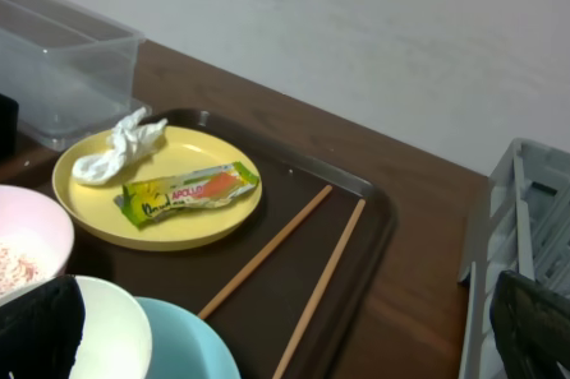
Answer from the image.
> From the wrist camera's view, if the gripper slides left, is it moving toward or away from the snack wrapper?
Toward
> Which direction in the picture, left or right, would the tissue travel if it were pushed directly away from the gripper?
Left
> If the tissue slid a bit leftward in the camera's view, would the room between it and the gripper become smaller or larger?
Larger
